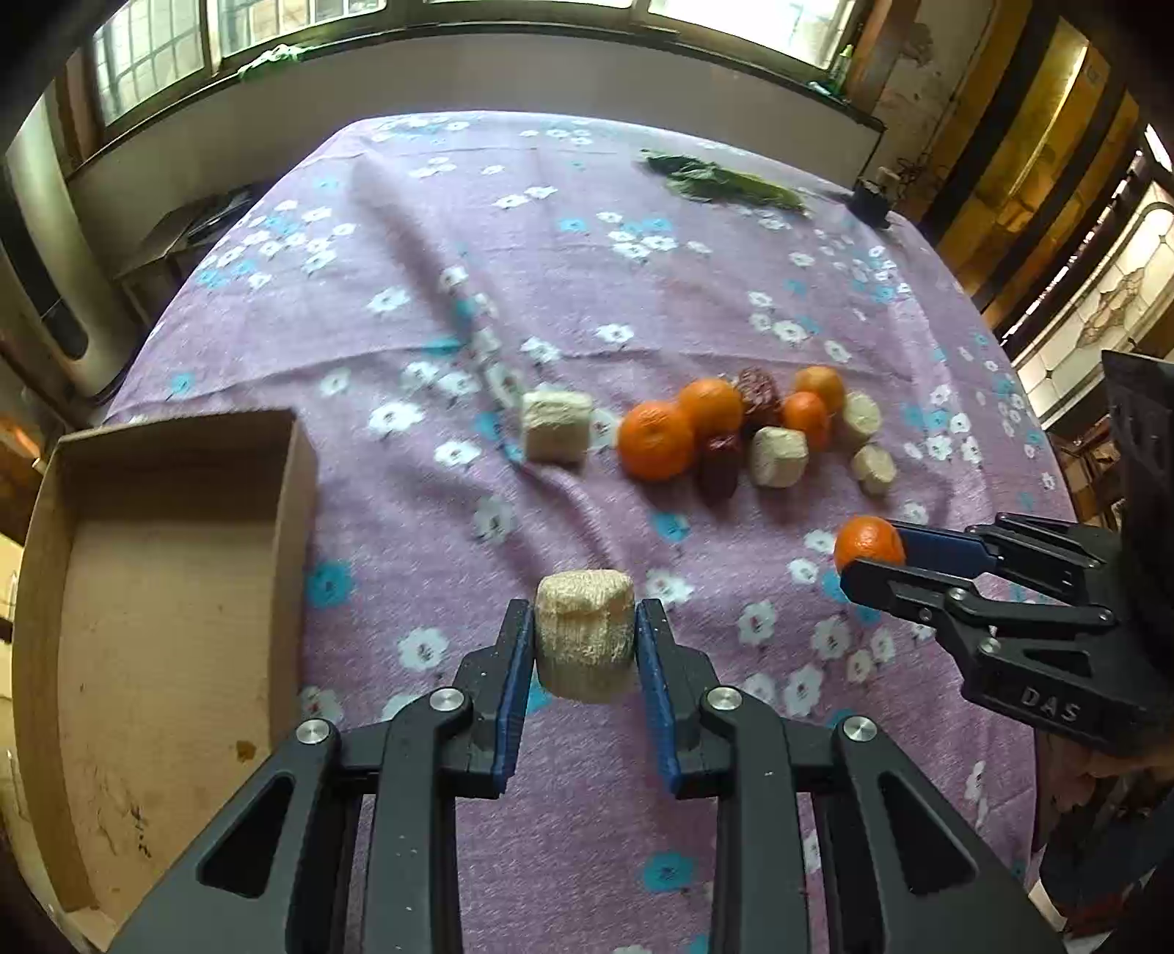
### What's the camera's distance to the large orange at (654,442)? Give it in cm. Roughly is fine. Number only.
20

### From this photo, how wide is the large orange at (654,442)? Give it in cm. Roughly is fine. Number only.
4

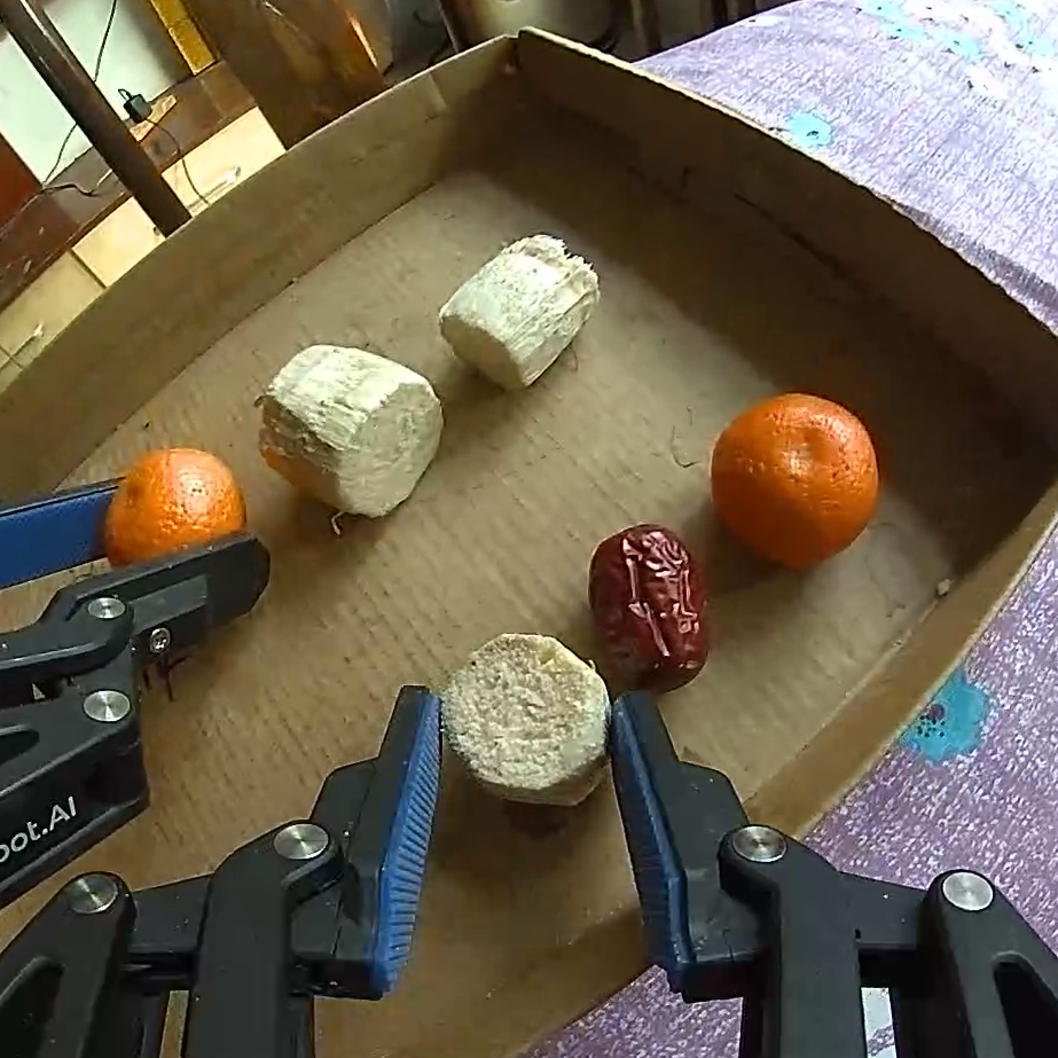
### What's the camera's distance to the orange at (791,465)? Give it in cm. Roughly is fine. Number only.
12

### From this photo, how wide is the dark red date at (644,580)? Give it in cm. Roughly is fine. Number only.
2

